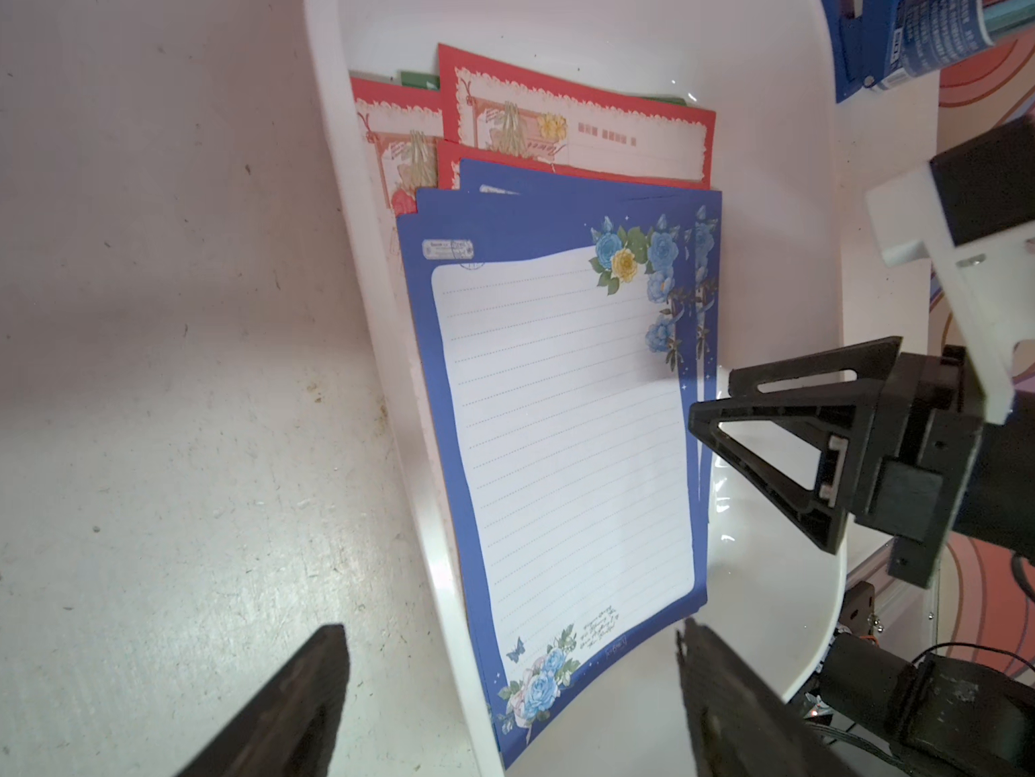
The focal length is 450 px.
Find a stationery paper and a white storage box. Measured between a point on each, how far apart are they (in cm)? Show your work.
Stationery paper: at (518, 113), depth ≈ 21.0 cm
White storage box: at (742, 54), depth ≈ 23.6 cm
Difference in the image plane ≈ 12.6 cm
Depth difference = 23.6 - 21.0 = 2.6 cm
Total distance = √(difference in the image plane² + depth difference²) = √(12.6² + 2.6²) = 12.9 cm
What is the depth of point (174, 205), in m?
0.151
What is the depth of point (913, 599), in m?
0.530
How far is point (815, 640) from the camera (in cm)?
27.0
